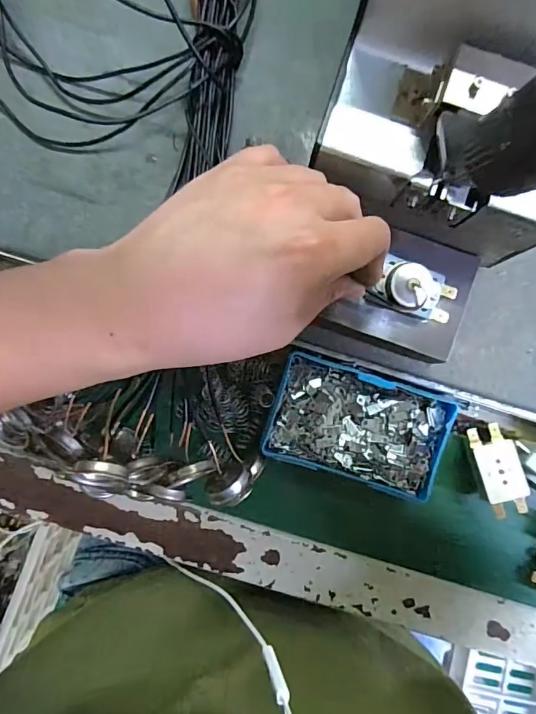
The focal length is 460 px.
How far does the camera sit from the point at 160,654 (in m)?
0.270

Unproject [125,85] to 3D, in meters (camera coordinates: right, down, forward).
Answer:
(-0.090, -0.171, 0.291)

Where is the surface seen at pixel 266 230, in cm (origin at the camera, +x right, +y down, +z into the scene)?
(-0.1, -4.8, 17.6)

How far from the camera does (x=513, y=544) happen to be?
1.066ft

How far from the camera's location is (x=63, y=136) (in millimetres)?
293

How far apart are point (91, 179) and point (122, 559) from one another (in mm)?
303

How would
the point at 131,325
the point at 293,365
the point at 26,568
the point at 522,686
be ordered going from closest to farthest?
1. the point at 131,325
2. the point at 293,365
3. the point at 522,686
4. the point at 26,568

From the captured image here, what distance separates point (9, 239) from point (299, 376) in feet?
0.663

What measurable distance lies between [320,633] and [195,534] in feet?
0.387

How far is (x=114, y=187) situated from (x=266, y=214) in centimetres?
15.9

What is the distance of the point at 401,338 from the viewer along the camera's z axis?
272 mm

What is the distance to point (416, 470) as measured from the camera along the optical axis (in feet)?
1.000

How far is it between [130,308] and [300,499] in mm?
211

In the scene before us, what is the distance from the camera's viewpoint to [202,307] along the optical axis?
0.174 metres

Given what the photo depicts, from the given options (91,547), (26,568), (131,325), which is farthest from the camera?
(26,568)

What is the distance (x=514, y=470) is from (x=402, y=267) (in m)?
0.158

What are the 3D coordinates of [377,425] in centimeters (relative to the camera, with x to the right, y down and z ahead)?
(7.3, 4.6, 31.1)

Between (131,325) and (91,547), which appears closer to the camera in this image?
(131,325)

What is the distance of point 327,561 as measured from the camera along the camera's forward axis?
31.8cm

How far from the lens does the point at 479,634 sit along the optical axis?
1.051 ft

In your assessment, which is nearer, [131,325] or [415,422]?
[131,325]

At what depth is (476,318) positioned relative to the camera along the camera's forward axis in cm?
29.7

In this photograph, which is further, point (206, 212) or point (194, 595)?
point (194, 595)
